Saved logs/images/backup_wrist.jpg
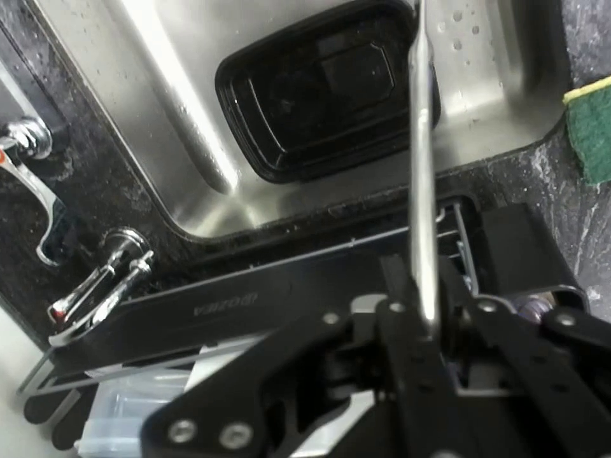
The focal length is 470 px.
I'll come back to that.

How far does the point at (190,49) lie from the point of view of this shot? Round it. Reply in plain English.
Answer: The depth of the point at (190,49) is 21 inches.
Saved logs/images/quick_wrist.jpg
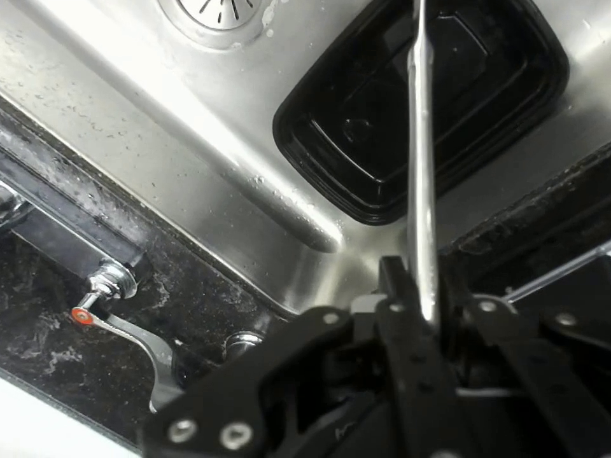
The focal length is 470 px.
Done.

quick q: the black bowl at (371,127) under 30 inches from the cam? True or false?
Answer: true
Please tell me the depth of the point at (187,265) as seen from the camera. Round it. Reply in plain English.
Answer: The point at (187,265) appears at a camera distance of 16 inches.
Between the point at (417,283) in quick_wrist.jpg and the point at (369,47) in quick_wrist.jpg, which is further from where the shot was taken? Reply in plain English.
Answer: Of the point at (369,47) in quick_wrist.jpg and the point at (417,283) in quick_wrist.jpg, the more distant from the viewpoint is the point at (369,47) in quick_wrist.jpg.
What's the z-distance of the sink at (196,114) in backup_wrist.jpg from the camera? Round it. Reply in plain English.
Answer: From where the picture was taken, the sink at (196,114) in backup_wrist.jpg is about 22 inches away.
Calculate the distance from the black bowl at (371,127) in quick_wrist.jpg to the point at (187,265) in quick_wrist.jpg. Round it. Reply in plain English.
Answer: In the real scene, the black bowl at (371,127) in quick_wrist.jpg and the point at (187,265) in quick_wrist.jpg are separated by 8 inches, point to point.
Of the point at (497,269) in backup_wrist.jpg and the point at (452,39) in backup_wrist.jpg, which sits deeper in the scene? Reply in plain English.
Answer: Of the point at (497,269) in backup_wrist.jpg and the point at (452,39) in backup_wrist.jpg, the one with the larger depth is the point at (452,39) in backup_wrist.jpg.
